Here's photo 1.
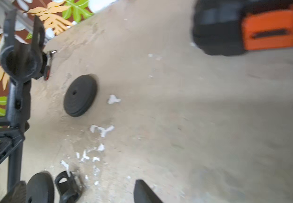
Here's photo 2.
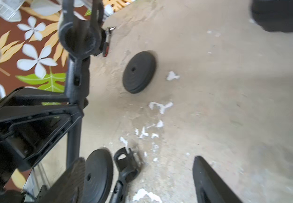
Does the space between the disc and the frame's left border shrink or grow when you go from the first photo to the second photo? grow
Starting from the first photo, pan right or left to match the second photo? left
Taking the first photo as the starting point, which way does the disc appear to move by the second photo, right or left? right
